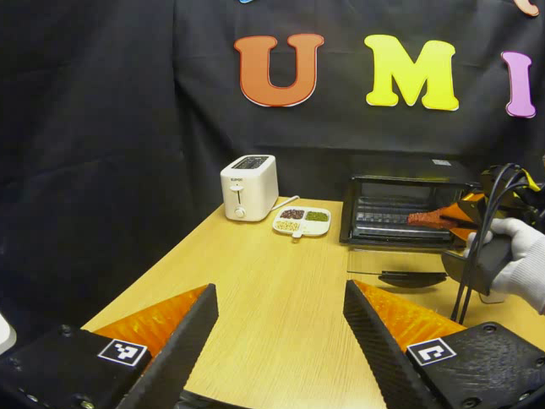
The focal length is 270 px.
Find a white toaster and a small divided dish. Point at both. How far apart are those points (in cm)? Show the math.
White toaster: at (247, 182), depth ≈ 67.3 cm
Small divided dish: at (300, 220), depth ≈ 69.3 cm
Difference across the image ≈ 17.5 cm
Depth difference = 69.3 - 67.3 = 2.0 cm
Distance = √(difference across the image² + depth difference²) = √(17.5² + 2.0²) = 17.6 cm
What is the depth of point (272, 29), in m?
0.795
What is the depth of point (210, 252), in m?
0.572
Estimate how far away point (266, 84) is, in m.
0.849
